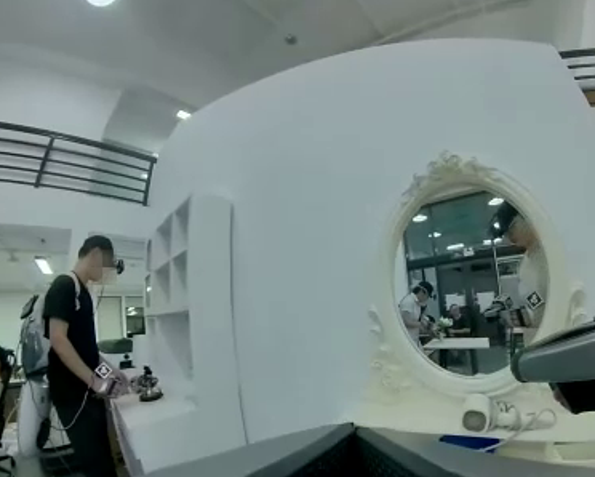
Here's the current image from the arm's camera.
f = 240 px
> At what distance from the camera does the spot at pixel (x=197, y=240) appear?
About 131.4 cm.
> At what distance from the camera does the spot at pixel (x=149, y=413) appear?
About 93.2 cm.
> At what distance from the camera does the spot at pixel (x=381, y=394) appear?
About 62.1 cm.
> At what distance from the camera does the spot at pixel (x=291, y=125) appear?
About 131.6 cm.
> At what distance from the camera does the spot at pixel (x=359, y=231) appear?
About 86.1 cm.
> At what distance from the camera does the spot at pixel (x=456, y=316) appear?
About 56.8 cm.
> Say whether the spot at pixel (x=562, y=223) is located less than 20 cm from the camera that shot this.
No.
